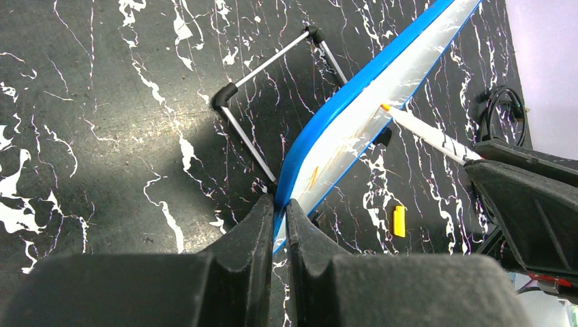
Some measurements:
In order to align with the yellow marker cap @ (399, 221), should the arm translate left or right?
right
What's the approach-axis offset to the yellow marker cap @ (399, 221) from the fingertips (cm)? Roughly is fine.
Still 12 centimeters.
